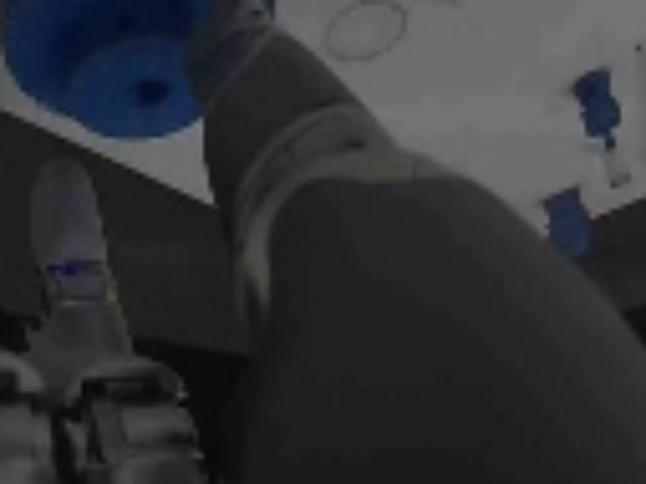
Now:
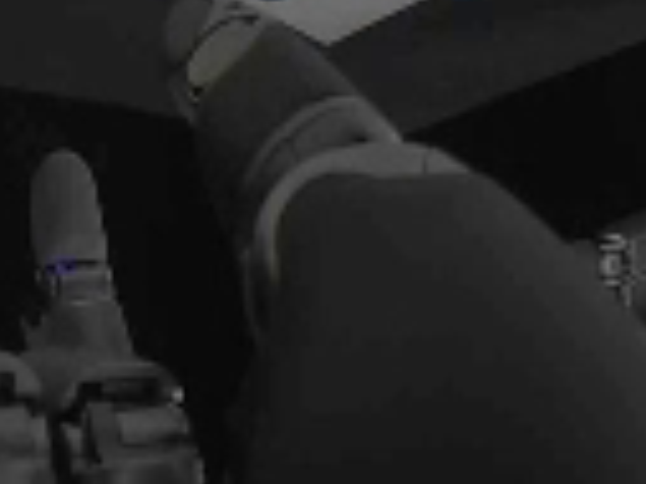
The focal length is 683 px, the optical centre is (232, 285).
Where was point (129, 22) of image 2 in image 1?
[183, 266]
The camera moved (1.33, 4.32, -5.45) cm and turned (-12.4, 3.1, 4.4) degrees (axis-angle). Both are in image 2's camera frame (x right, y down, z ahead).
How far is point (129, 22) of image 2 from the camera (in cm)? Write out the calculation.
Same point in image 1: (183, 266)
Lens distortion: too large to triangulate
Estimated depth ≈ 36.6 cm
